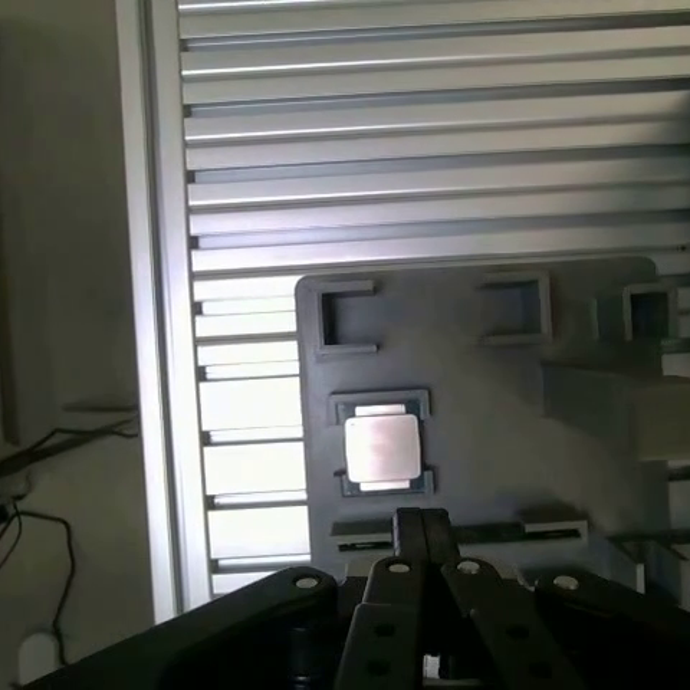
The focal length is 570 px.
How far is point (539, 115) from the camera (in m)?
0.34
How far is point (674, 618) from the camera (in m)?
0.09
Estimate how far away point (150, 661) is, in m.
0.08
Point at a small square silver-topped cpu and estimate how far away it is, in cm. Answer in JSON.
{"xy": [381, 444], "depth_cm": 31.8}
